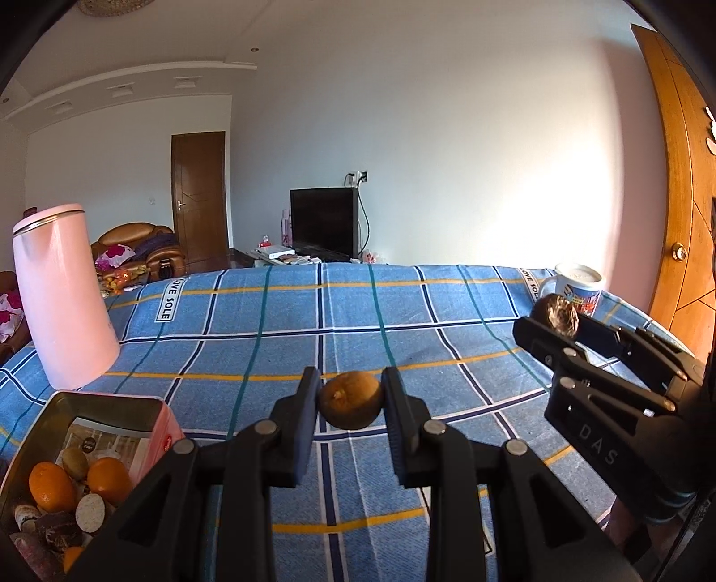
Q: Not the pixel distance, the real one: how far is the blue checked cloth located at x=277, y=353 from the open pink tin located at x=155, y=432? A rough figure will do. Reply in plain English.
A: Measured in 3D, the distance from the blue checked cloth located at x=277, y=353 to the open pink tin located at x=155, y=432 is 18cm.
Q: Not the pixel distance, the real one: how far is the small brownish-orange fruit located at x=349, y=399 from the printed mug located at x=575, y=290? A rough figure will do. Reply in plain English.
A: Measured in 3D, the distance from the small brownish-orange fruit located at x=349, y=399 to the printed mug located at x=575, y=290 is 42cm.
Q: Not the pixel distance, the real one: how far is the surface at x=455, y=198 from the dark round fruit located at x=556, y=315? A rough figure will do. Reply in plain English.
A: Measured in 3D, the distance from the surface at x=455, y=198 to the dark round fruit located at x=556, y=315 is 128cm.
